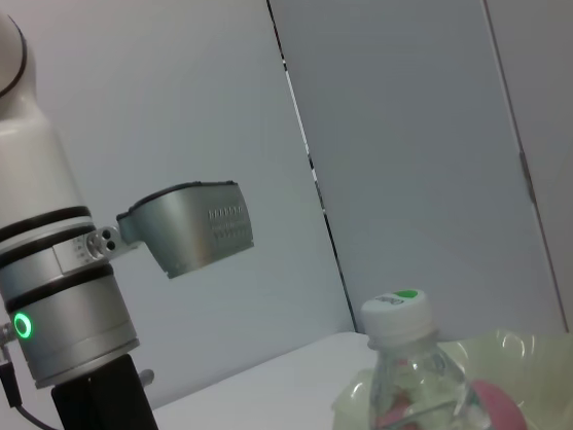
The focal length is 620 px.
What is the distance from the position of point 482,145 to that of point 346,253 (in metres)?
0.34

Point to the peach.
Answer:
(497, 410)

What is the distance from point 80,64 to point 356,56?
350mm

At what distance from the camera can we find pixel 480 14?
1.816ft

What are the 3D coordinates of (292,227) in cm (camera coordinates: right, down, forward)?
(0.9, 1.9, 90.2)

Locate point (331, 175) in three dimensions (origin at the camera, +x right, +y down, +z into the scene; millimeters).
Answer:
(64, -56, 872)

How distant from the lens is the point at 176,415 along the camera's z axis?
2.508ft

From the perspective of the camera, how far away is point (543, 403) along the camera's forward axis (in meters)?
0.51

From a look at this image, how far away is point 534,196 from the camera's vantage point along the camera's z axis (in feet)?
1.83

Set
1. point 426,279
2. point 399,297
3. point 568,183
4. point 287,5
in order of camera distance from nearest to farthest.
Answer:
point 399,297, point 568,183, point 426,279, point 287,5

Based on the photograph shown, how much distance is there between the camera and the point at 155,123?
0.83m

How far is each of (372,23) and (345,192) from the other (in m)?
0.24

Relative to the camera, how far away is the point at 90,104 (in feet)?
2.62

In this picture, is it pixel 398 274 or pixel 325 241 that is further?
pixel 325 241

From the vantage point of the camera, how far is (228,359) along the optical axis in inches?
33.94

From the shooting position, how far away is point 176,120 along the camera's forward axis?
84.1cm

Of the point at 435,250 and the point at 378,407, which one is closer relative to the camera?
the point at 378,407

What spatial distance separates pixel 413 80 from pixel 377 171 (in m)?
0.14
